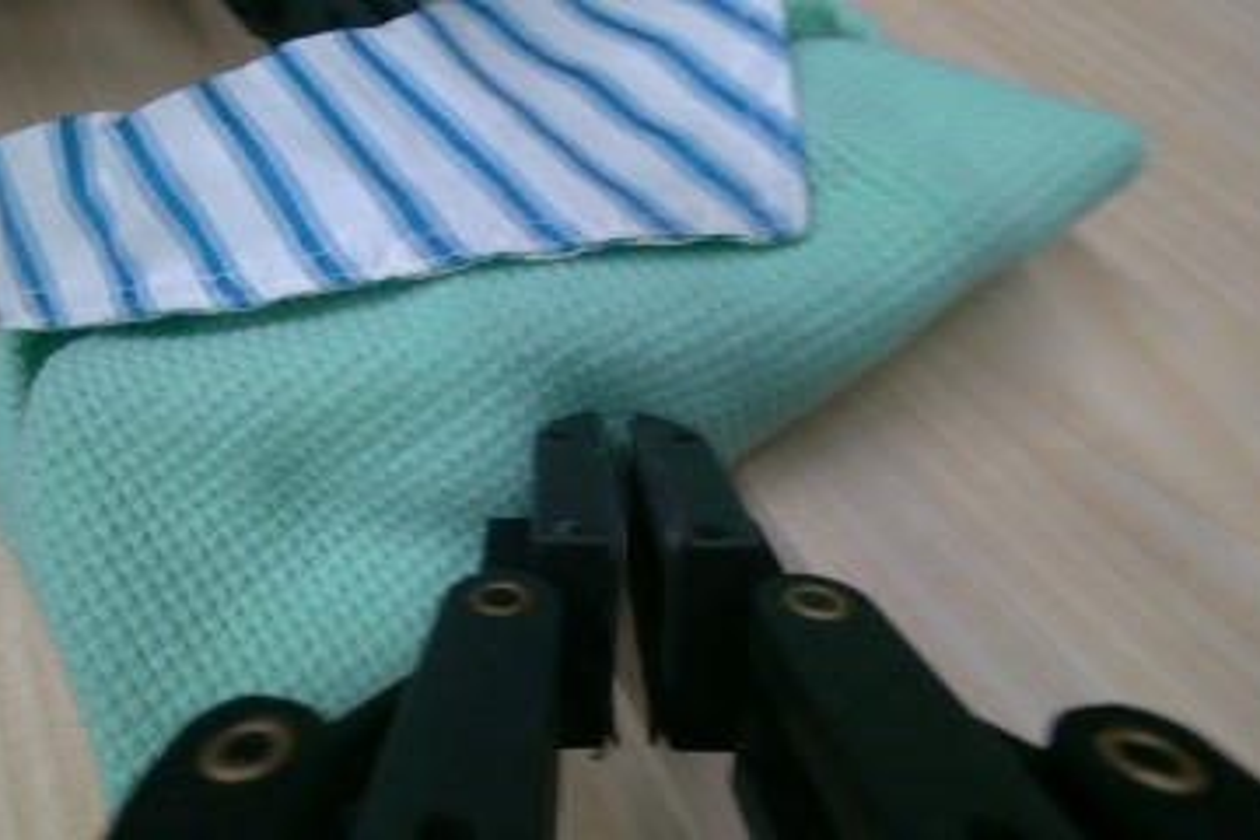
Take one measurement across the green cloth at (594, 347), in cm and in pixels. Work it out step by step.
Real span ≈ 14.6 cm
Opposite edges: (30, 580), (1130, 127)
Span in pixels = √((1130 - 30)² + (580 - 127)²) = 1190 px
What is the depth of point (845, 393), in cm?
12.8
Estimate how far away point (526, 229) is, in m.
0.10
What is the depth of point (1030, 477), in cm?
11.8
